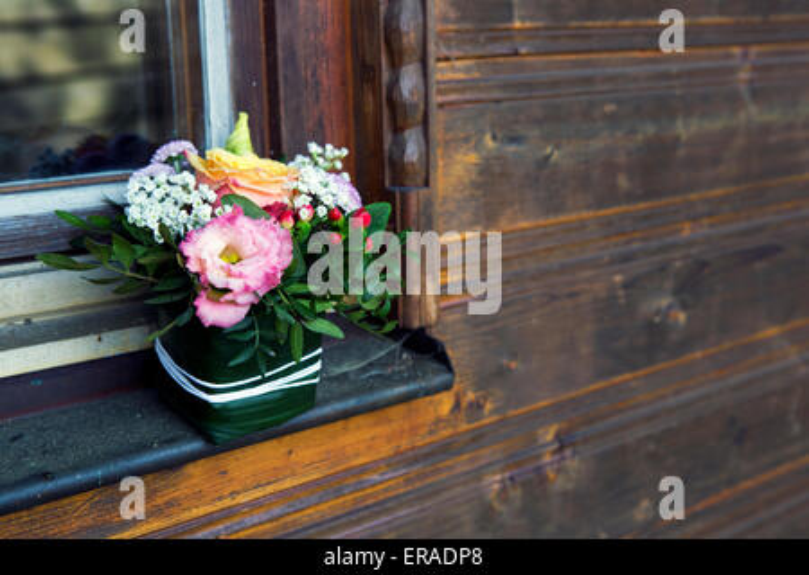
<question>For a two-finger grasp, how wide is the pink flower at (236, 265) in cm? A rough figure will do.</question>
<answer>8</answer>
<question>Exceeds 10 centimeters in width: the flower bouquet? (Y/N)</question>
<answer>Y</answer>
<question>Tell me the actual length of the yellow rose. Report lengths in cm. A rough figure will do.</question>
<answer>7</answer>
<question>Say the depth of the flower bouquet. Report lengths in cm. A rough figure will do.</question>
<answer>94</answer>
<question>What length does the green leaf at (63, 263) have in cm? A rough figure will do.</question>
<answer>4</answer>
